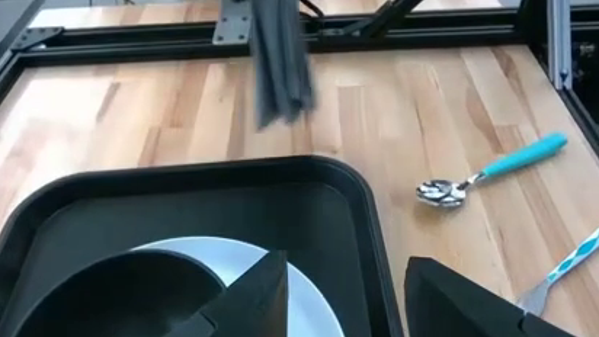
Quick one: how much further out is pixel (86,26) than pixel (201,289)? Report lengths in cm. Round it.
41 centimetres.
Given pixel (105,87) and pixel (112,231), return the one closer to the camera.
Pixel (112,231).
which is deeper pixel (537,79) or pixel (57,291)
Pixel (537,79).
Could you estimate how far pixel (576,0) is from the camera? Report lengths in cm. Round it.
71 centimetres.
